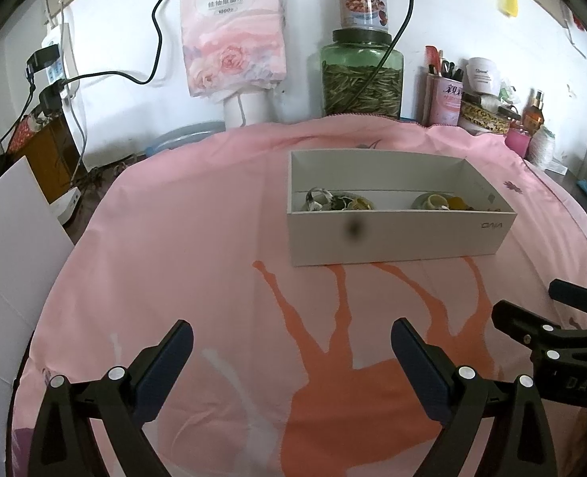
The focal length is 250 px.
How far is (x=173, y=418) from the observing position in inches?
3.81

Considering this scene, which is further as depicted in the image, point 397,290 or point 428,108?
point 428,108

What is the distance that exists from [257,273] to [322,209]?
0.248 ft

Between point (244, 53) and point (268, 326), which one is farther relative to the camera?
point (244, 53)

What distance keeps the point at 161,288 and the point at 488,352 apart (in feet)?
0.774

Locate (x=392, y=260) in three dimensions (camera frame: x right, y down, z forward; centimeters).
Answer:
(7.2, 1.5, 16.9)

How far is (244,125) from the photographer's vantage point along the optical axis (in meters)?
0.310

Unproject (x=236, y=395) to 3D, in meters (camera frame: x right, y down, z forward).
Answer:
(-0.031, 0.084, 0.110)

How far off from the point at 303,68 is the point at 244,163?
0.206 meters

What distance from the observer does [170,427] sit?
92 millimetres

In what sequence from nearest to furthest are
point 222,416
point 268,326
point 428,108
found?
point 222,416, point 268,326, point 428,108

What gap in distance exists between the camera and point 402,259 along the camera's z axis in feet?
0.553

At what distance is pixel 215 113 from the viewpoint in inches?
15.02

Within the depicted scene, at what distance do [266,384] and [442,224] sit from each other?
149mm

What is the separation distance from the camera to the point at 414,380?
0.077 meters

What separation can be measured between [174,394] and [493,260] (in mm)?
260

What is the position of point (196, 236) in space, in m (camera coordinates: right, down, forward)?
(-0.085, -0.002, 0.202)

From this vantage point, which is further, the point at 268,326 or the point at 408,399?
the point at 268,326

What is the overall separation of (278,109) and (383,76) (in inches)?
7.48

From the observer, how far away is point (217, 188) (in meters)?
0.254

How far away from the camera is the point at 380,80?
0.873 feet

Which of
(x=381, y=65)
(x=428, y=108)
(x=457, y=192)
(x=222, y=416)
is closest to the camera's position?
(x=222, y=416)

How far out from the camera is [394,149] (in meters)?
0.309
